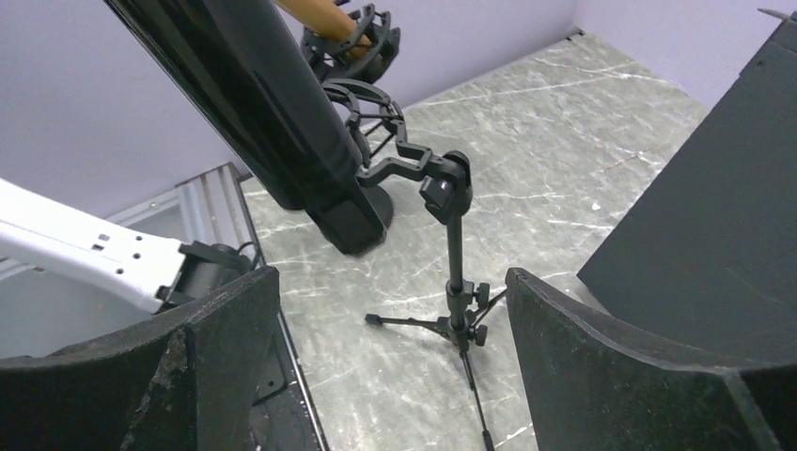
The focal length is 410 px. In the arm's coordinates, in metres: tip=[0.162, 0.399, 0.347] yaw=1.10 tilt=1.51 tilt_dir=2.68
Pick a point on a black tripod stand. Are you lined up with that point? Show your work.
Black tripod stand: pixel (441, 171)
Where the gripper would land if lowered vertically: (443, 435)
Error right in the image ≈ 0.020 m
Error up in the image ≈ 0.075 m
Image right, in the arm's axes = (cos(yaw), sin(yaw)) = (cos(1.10), sin(1.10)) = (0.454, 0.891)
Image up, in the arm's axes = (-sin(yaw), cos(yaw)) = (-0.891, 0.454)
Move = error right × image right + error up × image up = 0.020 × (0.454, 0.891) + 0.075 × (-0.891, 0.454) = (-0.058, 0.052) m
Goal = tip + move = (0.162, 0.399) + (-0.058, 0.052) = (0.104, 0.451) m
Length of the move = √((-0.058)² + 0.052²) = 0.078 m
Lined up (within 0.02 m)? 0.078 ≥ 0.02, so no
